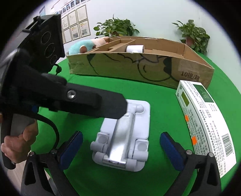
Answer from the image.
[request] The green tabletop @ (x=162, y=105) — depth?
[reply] 15.5 centimetres
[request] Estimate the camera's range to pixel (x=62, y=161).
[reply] 5.7 centimetres
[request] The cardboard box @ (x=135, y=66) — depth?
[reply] 18.5 centimetres
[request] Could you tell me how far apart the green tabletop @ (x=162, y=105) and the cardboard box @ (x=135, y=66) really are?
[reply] 9.9 centimetres
